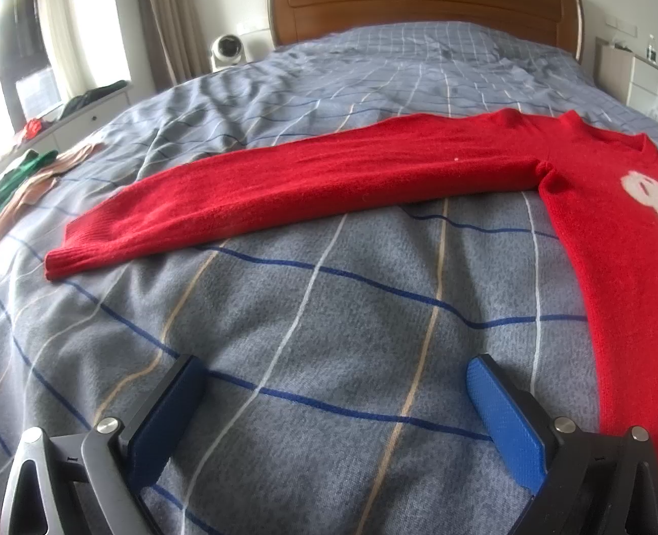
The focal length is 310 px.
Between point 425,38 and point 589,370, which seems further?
point 425,38

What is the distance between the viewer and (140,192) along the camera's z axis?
6.71 inches

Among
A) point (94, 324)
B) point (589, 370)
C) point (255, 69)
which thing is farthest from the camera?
point (255, 69)

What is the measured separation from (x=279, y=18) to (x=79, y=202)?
1.769 metres

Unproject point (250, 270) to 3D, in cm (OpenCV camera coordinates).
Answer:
(-3.0, 0.1, 11.8)

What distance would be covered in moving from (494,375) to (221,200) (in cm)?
14.0

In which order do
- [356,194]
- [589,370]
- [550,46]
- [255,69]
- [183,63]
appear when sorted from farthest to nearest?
[183,63] > [550,46] > [255,69] > [356,194] > [589,370]

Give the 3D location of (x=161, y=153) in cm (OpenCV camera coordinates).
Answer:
(-14.8, -10.1, 23.5)

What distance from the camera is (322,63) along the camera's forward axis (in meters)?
0.671

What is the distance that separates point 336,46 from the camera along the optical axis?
39.91 inches

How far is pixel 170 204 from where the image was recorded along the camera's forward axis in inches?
6.07

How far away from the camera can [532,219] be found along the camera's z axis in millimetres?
129

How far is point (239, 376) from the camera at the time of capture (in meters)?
0.087

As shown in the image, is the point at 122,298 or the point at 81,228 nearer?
the point at 122,298

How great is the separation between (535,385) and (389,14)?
1.696m

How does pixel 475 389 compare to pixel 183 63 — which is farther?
pixel 183 63

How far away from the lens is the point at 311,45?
1.081 metres

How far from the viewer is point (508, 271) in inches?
4.16

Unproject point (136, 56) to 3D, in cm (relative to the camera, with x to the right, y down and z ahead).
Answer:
(-122.3, -133.6, 135.9)

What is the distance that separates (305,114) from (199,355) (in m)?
0.248

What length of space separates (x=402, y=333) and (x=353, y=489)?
1.90 inches

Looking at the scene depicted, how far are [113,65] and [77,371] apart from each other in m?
2.208

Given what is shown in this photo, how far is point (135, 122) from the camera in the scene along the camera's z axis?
0.393 meters
